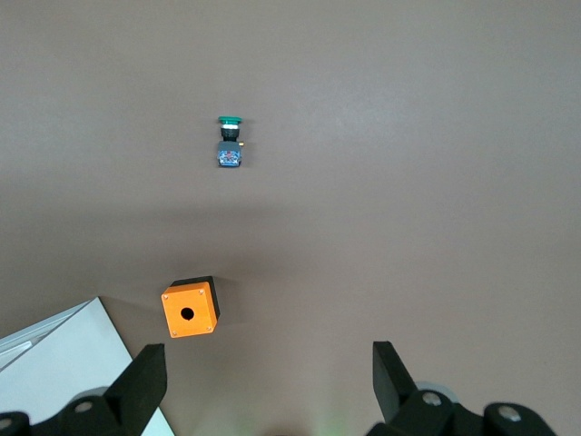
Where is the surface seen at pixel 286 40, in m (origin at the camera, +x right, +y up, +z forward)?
(-0.010, 0.283, 0.553)

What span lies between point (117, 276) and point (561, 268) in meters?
0.802

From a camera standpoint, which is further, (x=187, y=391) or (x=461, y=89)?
(x=187, y=391)

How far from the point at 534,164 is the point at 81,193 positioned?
77.7 cm

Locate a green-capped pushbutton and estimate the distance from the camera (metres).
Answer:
(231, 136), 0.565 metres

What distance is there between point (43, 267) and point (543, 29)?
93.2cm

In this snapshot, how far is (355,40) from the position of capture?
0.553 metres

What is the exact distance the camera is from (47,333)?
498 mm

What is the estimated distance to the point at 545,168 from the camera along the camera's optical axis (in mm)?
595

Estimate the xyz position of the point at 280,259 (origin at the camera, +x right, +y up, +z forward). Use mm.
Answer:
(-21, -71, 625)

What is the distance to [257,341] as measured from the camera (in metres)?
0.657

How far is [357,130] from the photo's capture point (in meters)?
0.581

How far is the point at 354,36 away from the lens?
552 mm

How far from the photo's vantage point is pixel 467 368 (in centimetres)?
67.0

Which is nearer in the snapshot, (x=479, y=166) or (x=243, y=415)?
(x=479, y=166)

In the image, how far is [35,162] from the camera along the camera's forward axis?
0.589 meters

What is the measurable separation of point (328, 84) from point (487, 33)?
26.3 cm

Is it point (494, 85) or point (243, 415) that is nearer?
point (494, 85)
